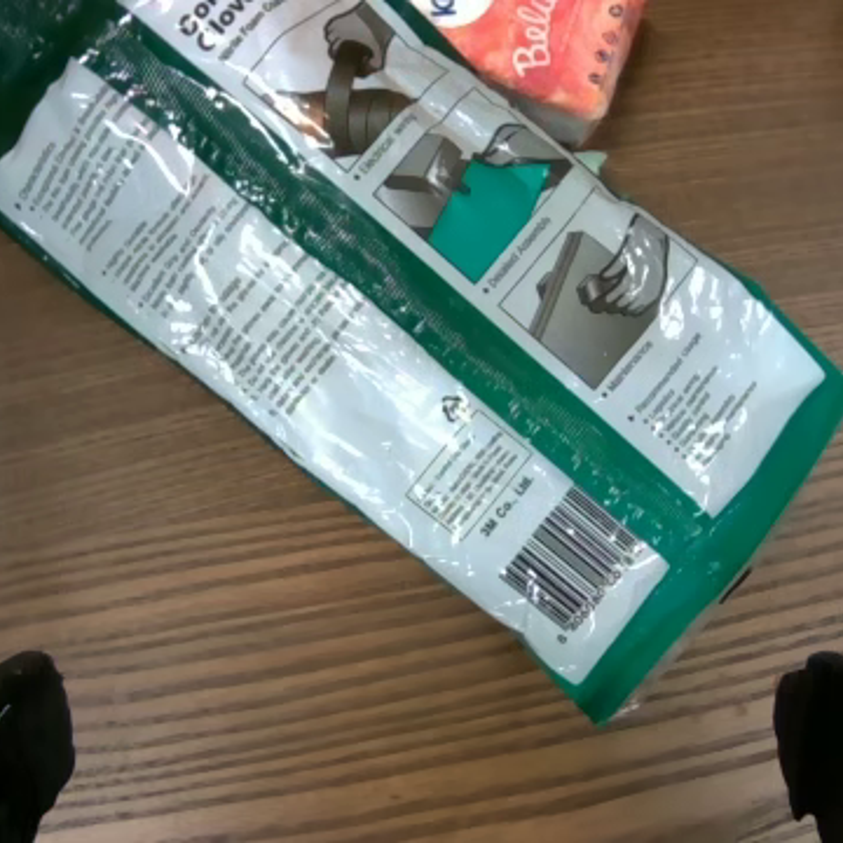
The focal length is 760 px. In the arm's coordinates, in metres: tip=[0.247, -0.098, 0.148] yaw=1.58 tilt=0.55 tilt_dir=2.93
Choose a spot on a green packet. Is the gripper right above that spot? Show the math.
Green packet: pixel (551, 394)
Going straight down, the gripper lands at: (367, 559)
Offset right in the image ≈ 0.051 m
Offset up in the image ≈ 0.053 m
Image right, in the arm's axes = (cos(yaw), sin(yaw)) = (cos(1.58), sin(1.58)) = (-0.009, 1.000)
Image up, in the arm's axes = (-sin(yaw), cos(yaw)) = (-1.000, -0.009)
Move = offset right · image right + offset up · image up = 0.051 · (-0.009, 1.000) + 0.053 · (-1.000, -0.009) = (-0.053, 0.051) m
Goal = tip + move = (0.247, -0.098) + (-0.053, 0.051) = (0.194, -0.047) m
Length of the move = √((-0.053)² + 0.051²) = 0.074 m
Lined up (within 0.02 m)? 0.074 ≥ 0.02, so no
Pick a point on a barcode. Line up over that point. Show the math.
Barcode: pixel (577, 558)
Going straight down, the gripper lands at: (367, 559)
Offset right in the image ≈ 0.062 m
Offset up in the image ≈ 0.003 m
Image right, in the arm's axes = (cos(yaw), sin(yaw)) = (cos(1.58), sin(1.58)) = (-0.009, 1.000)
Image up, in the arm's axes = (-sin(yaw), cos(yaw)) = (-1.000, -0.009)
Move = offset right · image right + offset up · image up = 0.062 · (-0.009, 1.000) + 0.003 · (-1.000, -0.009) = (-0.004, 0.062) m
Goal = tip + move = (0.247, -0.098) + (-0.004, 0.062) = (0.243, -0.036) m
Length of the move = √((-0.004)² + 0.062²) = 0.062 m
Already lined up (within 0.02 m)? 0.062 ≥ 0.02, so no
